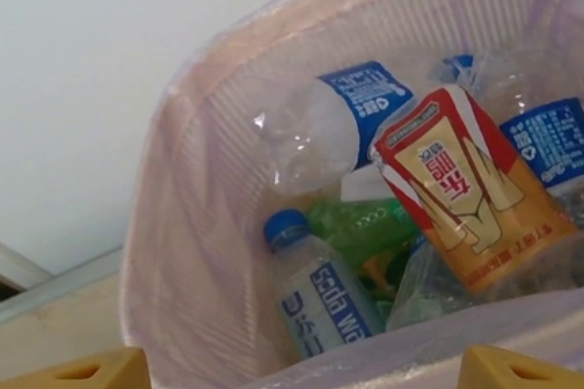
Would the gripper's fingertips be past the orange-red pack @ column 466, row 195 after a 29 cm push forward?
(1) Yes
(2) No
=> (1) Yes
When the bin @ column 190, row 317 is moved to the green bottle @ column 363, row 221, is the motion up or down in the image?
(1) up
(2) down
=> (1) up
If the green bottle @ column 363, row 221 stays put, does the orange-red pack @ column 466, row 195 need a nudge closer to the camera or farther from the camera to meet it?
(1) farther
(2) closer
=> (1) farther
